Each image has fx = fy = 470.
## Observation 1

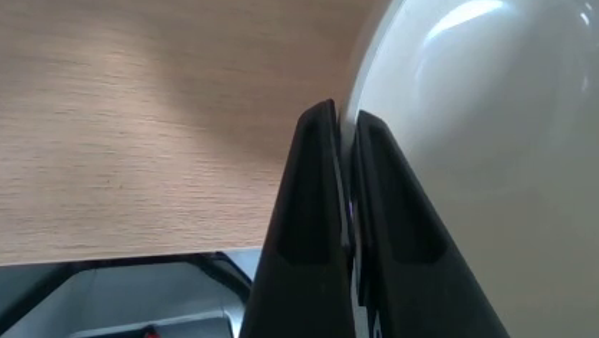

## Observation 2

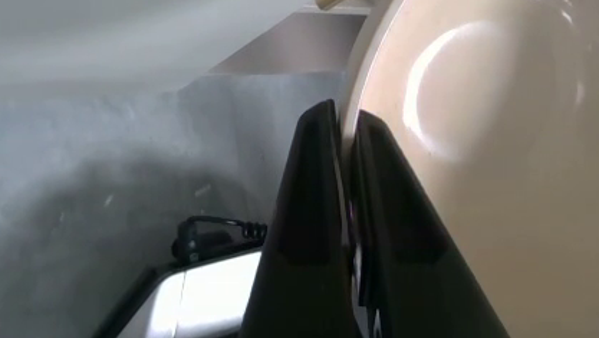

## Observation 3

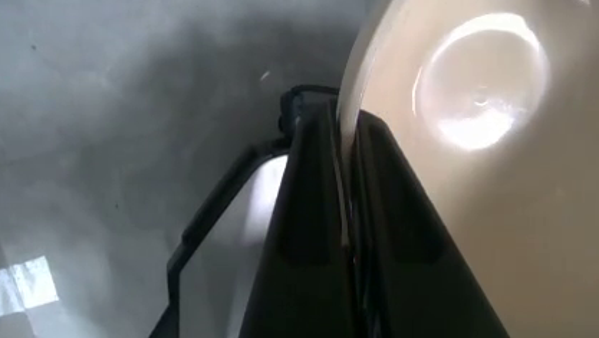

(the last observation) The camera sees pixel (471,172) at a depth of 19.7 cm.
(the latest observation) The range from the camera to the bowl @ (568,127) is 19.3 cm.
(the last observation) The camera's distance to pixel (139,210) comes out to 68.7 cm.
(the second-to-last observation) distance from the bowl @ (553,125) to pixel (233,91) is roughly 67.7 cm
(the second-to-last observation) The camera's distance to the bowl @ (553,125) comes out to 19.8 cm.
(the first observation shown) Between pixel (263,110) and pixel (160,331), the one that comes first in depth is pixel (263,110).
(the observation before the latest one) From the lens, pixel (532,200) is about 20.2 cm away.
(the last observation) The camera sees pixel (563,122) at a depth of 19.3 cm.
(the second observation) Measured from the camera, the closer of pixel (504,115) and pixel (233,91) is pixel (504,115).
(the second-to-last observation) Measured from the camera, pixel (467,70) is 18.5 cm away.
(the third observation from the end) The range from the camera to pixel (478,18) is 16.8 cm.
